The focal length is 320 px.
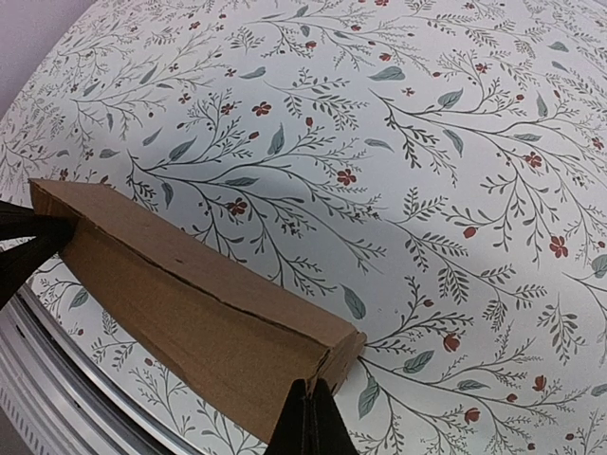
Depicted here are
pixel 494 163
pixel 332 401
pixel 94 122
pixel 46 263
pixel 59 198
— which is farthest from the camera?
pixel 94 122

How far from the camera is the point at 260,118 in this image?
277mm

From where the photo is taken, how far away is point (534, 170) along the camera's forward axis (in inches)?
8.62

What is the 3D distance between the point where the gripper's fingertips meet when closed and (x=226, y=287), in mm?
61

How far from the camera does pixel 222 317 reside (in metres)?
0.13

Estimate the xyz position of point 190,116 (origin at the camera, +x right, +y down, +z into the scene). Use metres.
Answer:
(-0.113, -0.108, 0.294)

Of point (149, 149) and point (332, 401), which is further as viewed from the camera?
point (149, 149)

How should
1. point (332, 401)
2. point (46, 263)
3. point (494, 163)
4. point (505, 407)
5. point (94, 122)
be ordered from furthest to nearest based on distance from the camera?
1. point (94, 122)
2. point (46, 263)
3. point (494, 163)
4. point (505, 407)
5. point (332, 401)

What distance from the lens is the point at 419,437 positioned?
17.7cm

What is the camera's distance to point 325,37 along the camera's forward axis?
298 millimetres

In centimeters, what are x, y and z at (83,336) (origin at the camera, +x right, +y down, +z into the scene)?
(-20.6, 10.4, 24.1)

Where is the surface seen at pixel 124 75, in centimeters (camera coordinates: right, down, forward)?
(-23.4, -19.5, 34.4)

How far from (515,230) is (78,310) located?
38.6 cm

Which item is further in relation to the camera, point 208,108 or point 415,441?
point 208,108

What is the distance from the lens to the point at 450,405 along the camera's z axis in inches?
7.12

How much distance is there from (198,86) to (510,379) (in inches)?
15.04

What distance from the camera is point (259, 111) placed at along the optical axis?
28.0 cm

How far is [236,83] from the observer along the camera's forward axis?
0.30 m

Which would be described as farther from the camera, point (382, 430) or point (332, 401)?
point (382, 430)

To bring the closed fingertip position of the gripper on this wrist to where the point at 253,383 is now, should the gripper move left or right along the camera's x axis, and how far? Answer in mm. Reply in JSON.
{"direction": "left", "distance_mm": 22}

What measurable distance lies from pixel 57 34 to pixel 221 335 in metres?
0.76

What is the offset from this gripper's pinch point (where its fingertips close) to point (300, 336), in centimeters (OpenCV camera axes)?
(-0.3, -1.1, 2.4)

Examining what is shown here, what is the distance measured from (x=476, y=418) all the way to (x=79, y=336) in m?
0.34

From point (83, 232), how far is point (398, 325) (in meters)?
0.21

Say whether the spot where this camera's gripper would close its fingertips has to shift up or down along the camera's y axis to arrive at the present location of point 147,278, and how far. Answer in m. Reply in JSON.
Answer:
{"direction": "up", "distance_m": 0.027}

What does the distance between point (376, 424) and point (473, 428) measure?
0.231 feet

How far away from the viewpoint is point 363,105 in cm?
26.3
